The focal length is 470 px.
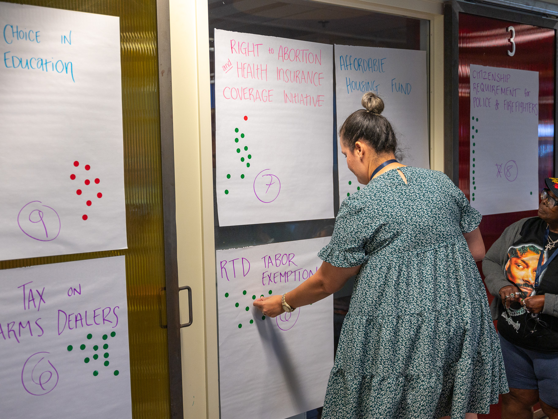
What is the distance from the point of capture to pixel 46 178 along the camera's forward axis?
4.23 ft

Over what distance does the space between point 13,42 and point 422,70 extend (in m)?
1.59

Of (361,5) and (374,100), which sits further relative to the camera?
(361,5)

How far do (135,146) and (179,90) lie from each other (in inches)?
9.2

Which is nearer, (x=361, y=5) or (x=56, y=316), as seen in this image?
(x=56, y=316)

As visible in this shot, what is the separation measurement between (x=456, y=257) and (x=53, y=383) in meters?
1.22

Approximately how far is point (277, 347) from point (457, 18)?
1.62 meters

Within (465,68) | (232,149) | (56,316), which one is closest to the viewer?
(56,316)

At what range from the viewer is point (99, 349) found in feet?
4.59

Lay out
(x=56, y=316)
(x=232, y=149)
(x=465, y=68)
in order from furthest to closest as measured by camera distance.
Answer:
(x=465, y=68), (x=232, y=149), (x=56, y=316)

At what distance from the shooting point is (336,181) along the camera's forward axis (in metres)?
1.87

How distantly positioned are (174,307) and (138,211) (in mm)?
331

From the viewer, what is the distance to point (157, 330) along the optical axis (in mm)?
1497

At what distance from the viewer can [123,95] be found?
1.40 metres

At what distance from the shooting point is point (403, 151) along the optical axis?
2038 millimetres

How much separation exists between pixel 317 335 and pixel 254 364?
0.30 metres

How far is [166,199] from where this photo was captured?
1.48m

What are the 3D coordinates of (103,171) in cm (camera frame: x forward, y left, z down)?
(138, 52, -11)

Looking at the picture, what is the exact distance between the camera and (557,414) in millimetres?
1902

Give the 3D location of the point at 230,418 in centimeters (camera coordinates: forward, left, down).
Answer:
(166, 17, 74)

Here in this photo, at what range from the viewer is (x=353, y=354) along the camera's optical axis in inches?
53.6

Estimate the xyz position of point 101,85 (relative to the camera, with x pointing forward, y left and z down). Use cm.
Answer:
(136, 51, -36)

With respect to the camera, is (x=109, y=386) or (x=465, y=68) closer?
(x=109, y=386)
